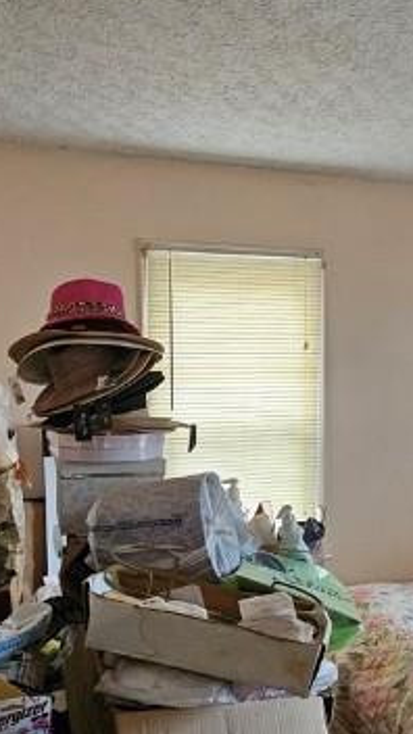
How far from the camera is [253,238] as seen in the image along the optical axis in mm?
2820

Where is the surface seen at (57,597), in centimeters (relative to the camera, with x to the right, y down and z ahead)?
(-29, 46, 122)

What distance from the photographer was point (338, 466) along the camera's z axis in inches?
114

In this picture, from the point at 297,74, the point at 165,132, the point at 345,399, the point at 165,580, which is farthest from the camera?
the point at 345,399

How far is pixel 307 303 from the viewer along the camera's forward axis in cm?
289

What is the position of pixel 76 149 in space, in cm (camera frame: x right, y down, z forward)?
(-49, -82, 264)

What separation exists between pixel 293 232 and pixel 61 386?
169cm

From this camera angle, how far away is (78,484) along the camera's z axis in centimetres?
138

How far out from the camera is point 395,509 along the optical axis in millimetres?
2968

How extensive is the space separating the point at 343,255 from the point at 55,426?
185 cm

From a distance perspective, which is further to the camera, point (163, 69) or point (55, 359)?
point (163, 69)

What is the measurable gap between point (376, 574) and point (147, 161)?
2.15 meters

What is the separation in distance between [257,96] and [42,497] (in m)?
1.43

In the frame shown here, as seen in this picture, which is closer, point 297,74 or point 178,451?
point 297,74

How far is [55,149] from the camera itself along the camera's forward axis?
2640 mm

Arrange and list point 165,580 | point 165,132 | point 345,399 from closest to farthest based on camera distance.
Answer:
1. point 165,580
2. point 165,132
3. point 345,399

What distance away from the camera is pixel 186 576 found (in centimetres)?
102

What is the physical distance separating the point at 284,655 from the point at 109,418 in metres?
0.73

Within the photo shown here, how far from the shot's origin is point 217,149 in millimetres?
2628

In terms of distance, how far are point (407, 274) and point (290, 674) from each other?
2488mm

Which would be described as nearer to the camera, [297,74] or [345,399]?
[297,74]

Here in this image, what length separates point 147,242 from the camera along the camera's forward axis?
2.70 metres

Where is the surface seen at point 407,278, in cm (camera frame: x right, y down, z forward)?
(98, -41, 301)
